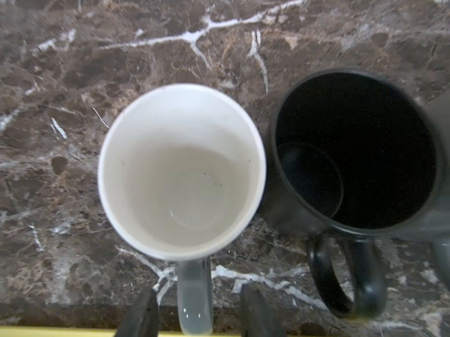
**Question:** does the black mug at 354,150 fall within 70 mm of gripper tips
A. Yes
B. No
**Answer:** B.

